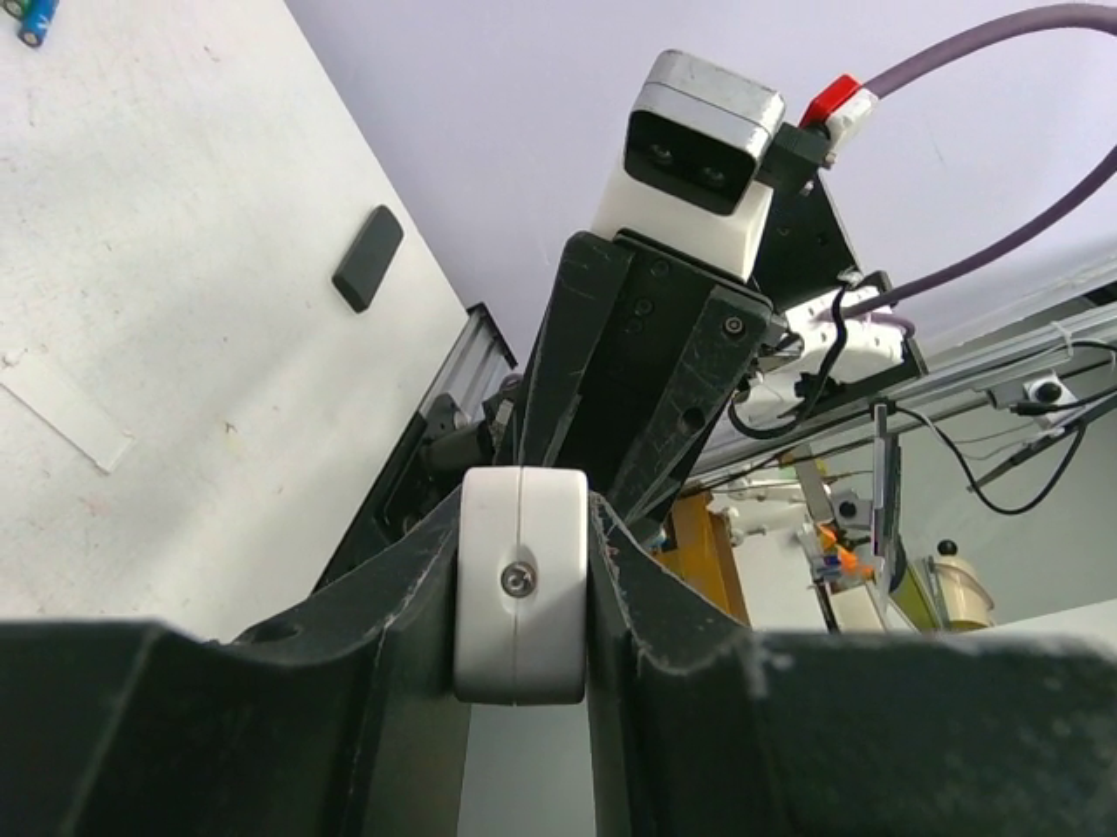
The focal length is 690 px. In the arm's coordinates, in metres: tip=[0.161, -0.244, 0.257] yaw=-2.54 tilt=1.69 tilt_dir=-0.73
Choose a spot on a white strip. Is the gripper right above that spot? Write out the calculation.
White strip: at (28, 375)
Where the gripper would land: left of the image
Offset right in the image ≈ -0.059 m, ignoring height (the point only appears right of the landing spot because of the viewpoint)
Offset up in the image ≈ 0.147 m
Image right, in the arm's axes = (cos(yaw), sin(yaw)) = (cos(-2.54), sin(-2.54)) = (-0.824, -0.566)
Image up, in the arm's axes = (-sin(yaw), cos(yaw)) = (0.566, -0.824)
Move = offset right * image right + offset up * image up = -0.059 * (-0.824, -0.566) + 0.147 * (0.566, -0.824) = (0.132, -0.088) m
Goal = tip + move = (0.161, -0.244) + (0.132, -0.088) = (0.293, -0.332) m
Distance to move = sqrt(0.132^2 + (-0.088)^2) = 0.159 m
Lined up (within 0.02 m)? 0.159 >= 0.02, so no
